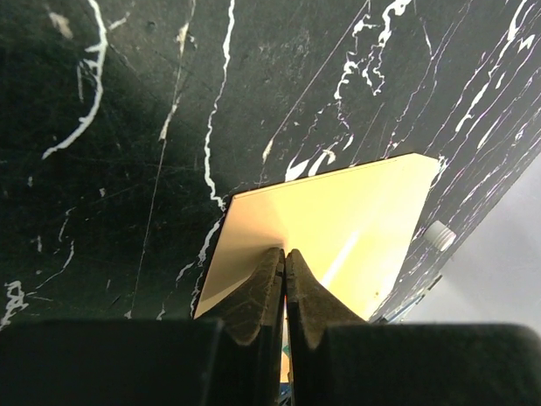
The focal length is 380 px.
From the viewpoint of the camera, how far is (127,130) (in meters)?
0.072

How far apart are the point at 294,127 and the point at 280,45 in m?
0.027

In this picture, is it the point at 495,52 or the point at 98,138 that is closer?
the point at 98,138

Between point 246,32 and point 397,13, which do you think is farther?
point 397,13

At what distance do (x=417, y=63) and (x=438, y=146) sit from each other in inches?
3.39

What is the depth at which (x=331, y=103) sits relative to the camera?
0.356 feet

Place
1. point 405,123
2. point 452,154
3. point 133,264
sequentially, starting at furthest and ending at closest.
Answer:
point 452,154, point 405,123, point 133,264

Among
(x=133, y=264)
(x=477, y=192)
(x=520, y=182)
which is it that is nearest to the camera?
(x=133, y=264)

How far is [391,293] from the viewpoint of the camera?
1.467 ft

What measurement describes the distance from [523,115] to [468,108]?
0.144 meters

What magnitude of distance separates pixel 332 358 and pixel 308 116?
0.082 metres

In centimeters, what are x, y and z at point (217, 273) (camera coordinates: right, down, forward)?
(-1.8, 2.4, 12.8)

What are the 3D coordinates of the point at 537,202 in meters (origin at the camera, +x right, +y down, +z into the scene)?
(0.411, -0.001, 0.557)

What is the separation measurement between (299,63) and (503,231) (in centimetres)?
63.9

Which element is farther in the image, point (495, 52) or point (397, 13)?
point (495, 52)

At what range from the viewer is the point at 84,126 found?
0.217 feet

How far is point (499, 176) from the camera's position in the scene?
1.330ft

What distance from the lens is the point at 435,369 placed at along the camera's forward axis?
0.099 ft

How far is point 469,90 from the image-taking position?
0.174m

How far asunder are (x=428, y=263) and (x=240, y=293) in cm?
46.0

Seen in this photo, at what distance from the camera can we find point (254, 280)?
105 millimetres

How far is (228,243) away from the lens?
0.396ft

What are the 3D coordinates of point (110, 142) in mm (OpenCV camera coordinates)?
(-29, -11, 71)
